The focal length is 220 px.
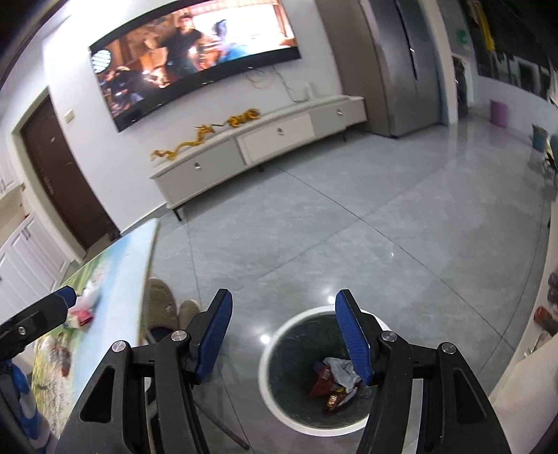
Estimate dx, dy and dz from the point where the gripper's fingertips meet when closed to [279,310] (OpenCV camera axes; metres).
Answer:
(-0.015, 0.211, 0.585)

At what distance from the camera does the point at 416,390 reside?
381mm

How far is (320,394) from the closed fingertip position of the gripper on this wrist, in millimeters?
435

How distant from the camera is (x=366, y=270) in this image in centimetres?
72.8

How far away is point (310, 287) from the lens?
74.9 cm

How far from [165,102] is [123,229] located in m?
1.138

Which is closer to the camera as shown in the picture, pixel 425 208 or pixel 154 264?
pixel 425 208

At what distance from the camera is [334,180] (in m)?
1.249

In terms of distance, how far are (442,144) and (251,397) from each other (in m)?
2.058

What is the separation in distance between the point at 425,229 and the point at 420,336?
1.558ft

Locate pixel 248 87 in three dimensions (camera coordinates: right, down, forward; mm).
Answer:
(-278, -1191, 1385)

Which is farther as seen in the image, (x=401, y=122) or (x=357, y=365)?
(x=401, y=122)

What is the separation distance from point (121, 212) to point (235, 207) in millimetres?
1099

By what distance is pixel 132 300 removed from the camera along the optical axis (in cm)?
26.4

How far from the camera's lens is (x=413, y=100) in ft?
4.463

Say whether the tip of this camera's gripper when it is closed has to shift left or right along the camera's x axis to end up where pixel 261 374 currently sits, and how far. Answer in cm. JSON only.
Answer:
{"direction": "left", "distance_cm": 4.1}

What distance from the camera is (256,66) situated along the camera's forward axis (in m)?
1.256

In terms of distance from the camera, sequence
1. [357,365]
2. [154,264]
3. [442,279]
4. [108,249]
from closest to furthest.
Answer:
[357,365]
[108,249]
[442,279]
[154,264]

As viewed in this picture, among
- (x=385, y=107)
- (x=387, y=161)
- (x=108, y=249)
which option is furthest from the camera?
(x=385, y=107)

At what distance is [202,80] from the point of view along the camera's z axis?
1.165m

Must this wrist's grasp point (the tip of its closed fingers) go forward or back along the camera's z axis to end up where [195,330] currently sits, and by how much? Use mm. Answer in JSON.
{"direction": "back", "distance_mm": 50}

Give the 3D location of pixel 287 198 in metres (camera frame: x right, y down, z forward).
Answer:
(0.023, -0.228, 1.236)

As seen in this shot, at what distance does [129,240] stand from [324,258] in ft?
2.210

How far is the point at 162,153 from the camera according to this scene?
1275 mm

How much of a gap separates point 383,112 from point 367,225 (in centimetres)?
123.1

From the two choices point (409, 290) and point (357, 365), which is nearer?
point (357, 365)

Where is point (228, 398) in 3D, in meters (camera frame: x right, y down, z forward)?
(-0.170, 0.490, 0.511)
